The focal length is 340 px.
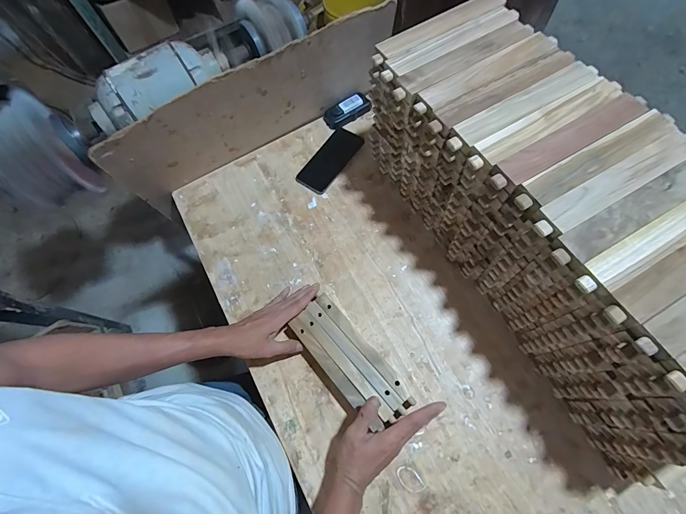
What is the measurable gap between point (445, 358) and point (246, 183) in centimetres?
52.0

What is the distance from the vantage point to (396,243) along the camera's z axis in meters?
0.652

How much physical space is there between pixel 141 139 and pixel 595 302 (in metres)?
0.692

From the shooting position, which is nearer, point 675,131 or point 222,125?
point 675,131

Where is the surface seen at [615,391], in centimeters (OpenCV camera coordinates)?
(33.2, 16.4, 41.3)

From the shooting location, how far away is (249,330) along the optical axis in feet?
1.765

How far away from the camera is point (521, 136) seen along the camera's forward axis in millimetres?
434

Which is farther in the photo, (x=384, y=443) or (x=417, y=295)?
(x=417, y=295)

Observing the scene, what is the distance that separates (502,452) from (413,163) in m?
0.475

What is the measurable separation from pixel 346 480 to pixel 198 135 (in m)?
0.618

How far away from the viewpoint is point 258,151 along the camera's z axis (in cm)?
75.1

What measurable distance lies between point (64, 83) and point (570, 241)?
2.553 m

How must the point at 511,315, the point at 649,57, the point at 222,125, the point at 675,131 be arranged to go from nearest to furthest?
the point at 675,131
the point at 511,315
the point at 222,125
the point at 649,57

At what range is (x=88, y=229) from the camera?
1593 millimetres

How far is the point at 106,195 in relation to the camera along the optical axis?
1.732 metres

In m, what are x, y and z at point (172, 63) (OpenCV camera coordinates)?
(-0.388, -0.441, 0.772)

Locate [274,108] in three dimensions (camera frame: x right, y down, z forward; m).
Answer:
(-0.136, -0.298, 0.679)

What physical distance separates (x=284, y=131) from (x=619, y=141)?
0.594 metres

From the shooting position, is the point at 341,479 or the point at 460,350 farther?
the point at 460,350

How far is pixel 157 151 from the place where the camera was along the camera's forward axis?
610 mm

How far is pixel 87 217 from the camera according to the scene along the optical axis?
1606 millimetres

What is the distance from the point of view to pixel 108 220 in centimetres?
160.3

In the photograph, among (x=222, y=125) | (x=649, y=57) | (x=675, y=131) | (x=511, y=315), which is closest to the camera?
(x=675, y=131)
